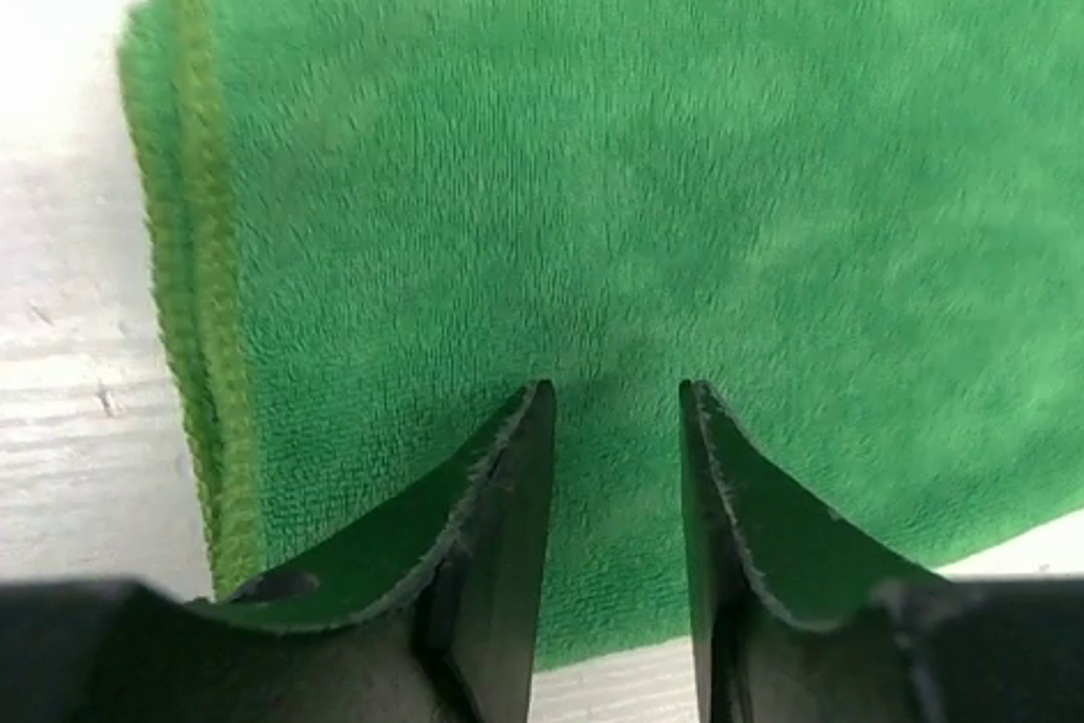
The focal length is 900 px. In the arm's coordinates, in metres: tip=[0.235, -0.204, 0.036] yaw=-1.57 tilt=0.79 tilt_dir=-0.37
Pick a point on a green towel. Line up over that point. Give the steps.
Green towel: at (958, 137)
Where the gripper would land: (588, 370)
Gap right in the image ~ 0.079 m
Gap up in the image ~ 0.043 m
Image right, in the arm's axes = (cos(yaw), sin(yaw)) = (cos(-1.57), sin(-1.57)) = (0.001, -1.000)
Image up, in the arm's axes = (-sin(yaw), cos(yaw)) = (1.000, 0.001)
Move = gap right * image right + gap up * image up = 0.079 * (0.001, -1.000) + 0.043 * (1.000, 0.001) = (0.043, -0.079) m
Goal = tip + move = (0.235, -0.204) + (0.043, -0.079) = (0.278, -0.283) m
Distance to move = sqrt(0.043**2 + (-0.079)**2) = 0.090 m
Lined up before moving (within 0.02 m)? 0.090 >= 0.02, so no
